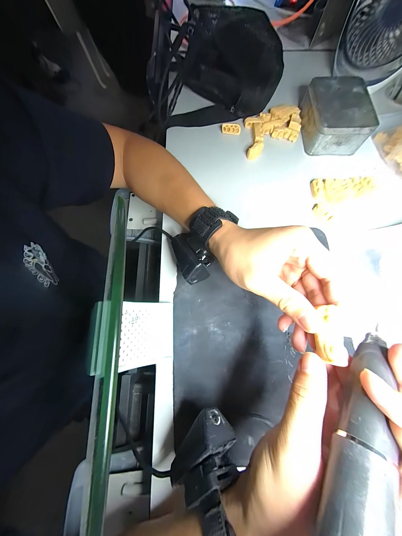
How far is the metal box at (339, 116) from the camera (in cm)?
31.9
